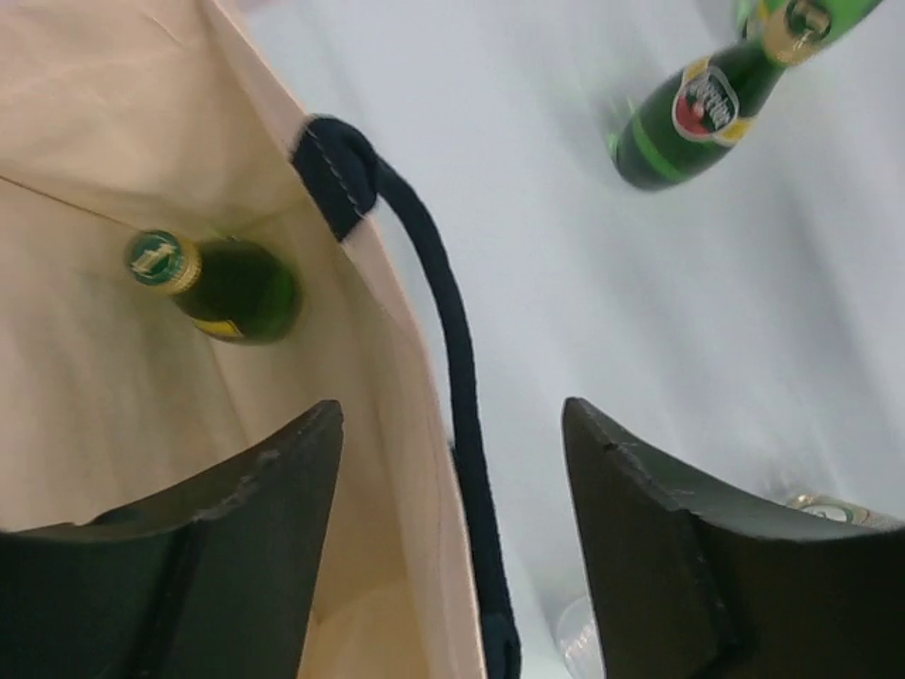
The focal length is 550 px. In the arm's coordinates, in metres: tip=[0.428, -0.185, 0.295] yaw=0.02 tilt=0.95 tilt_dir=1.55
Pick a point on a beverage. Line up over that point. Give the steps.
Beverage: pixel (843, 509)
Spot straight below the gripper: (444, 403)
Error right in the picture ≈ 0.290 m
Error up in the picture ≈ -0.085 m
Picture right, in the arm's axes = (cos(yaw), sin(yaw)) = (cos(0.02), sin(0.02)) = (1.000, 0.020)
Picture up, in the arm's axes = (-sin(yaw), cos(yaw)) = (-0.020, 1.000)
Move = error right × picture right + error up × picture up = 0.290 × (1.000, 0.020) + (-0.085) × (-0.020, 1.000) = (0.292, -0.079) m
Target = tip + move = (0.428, -0.185) + (0.292, -0.079) = (0.720, -0.264) m
Length of the move = √(0.292² + (-0.079)²) = 0.302 m
Lined up before the move (within 0.02 m)? 0.302 ≥ 0.02, so no
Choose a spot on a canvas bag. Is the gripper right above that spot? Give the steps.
Canvas bag: pixel (146, 119)
Spot straight below the gripper: (444, 403)
Error right in the picture ≈ -0.122 m
Error up in the picture ≈ 0.116 m
Picture right, in the arm's axes = (cos(yaw), sin(yaw)) = (cos(0.02), sin(0.02)) = (1.000, 0.020)
Picture up, in the arm's axes = (-sin(yaw), cos(yaw)) = (-0.020, 1.000)
Move = error right × picture right + error up × picture up = -0.122 × (1.000, 0.020) + 0.116 × (-0.020, 1.000) = (-0.124, 0.114) m
Target = tip + move = (0.428, -0.185) + (-0.124, 0.114) = (0.304, -0.071) m
Length of the move = √((-0.124)² + 0.114²) = 0.168 m
Lined up (within 0.02 m)? 0.168 ≥ 0.02, so no
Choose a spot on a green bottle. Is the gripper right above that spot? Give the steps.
Green bottle: pixel (241, 296)
Spot straight below the gripper: (444, 403)
Error right in the picture ≈ -0.115 m
Error up in the picture ≈ 0.058 m
Picture right, in the arm's axes = (cos(yaw), sin(yaw)) = (cos(0.02), sin(0.02)) = (1.000, 0.020)
Picture up, in the arm's axes = (-sin(yaw), cos(yaw)) = (-0.020, 1.000)
Move = error right × picture right + error up × picture up = -0.115 × (1.000, 0.020) + 0.058 × (-0.020, 1.000) = (-0.116, 0.056) m
Target = tip + move = (0.428, -0.185) + (-0.116, 0.056) = (0.312, -0.129) m
Length of the move = √((-0.116)² + 0.056²) = 0.129 m
Lined up (within 0.02 m)? 0.129 ≥ 0.02, so no
